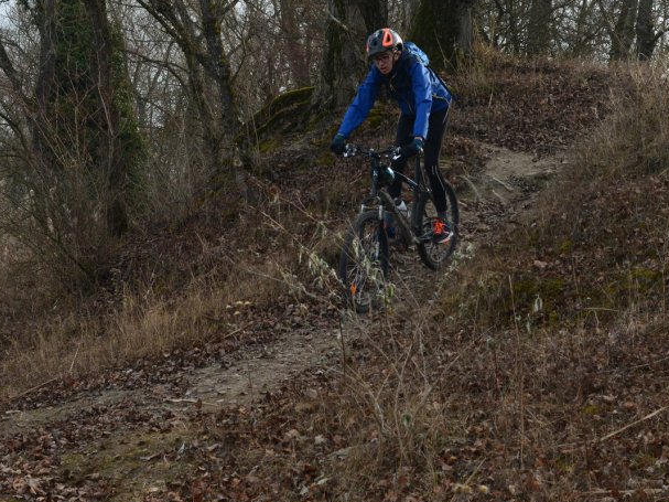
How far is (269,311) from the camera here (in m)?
8.81

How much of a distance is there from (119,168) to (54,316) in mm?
3552

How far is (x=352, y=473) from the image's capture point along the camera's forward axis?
474cm

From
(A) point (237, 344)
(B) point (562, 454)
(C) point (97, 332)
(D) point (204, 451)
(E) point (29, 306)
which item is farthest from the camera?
(E) point (29, 306)

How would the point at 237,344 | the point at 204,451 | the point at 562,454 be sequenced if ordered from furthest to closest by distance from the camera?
1. the point at 237,344
2. the point at 204,451
3. the point at 562,454

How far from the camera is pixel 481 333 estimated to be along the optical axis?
21.6ft

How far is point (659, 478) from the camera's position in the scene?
13.6 ft

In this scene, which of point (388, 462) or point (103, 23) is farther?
point (103, 23)

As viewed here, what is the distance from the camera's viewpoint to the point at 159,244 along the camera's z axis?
11978mm

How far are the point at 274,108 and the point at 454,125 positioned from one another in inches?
139

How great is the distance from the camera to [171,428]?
6170 mm

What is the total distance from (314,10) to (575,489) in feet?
59.8

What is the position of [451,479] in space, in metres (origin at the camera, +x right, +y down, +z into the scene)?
(0.63, 1.22, 4.51)

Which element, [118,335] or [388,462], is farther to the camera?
[118,335]

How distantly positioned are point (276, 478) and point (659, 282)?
137 inches

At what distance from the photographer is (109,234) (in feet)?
41.0

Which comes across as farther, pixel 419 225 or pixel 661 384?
pixel 419 225

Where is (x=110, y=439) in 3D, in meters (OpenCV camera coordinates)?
(-1.63, 1.38, 6.18)

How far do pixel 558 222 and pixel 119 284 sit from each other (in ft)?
19.8

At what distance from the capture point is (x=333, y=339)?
25.5 ft

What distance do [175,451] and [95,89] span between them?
390 inches

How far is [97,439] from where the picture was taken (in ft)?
20.4

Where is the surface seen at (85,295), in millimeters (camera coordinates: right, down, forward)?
(-3411, 604, 11610)
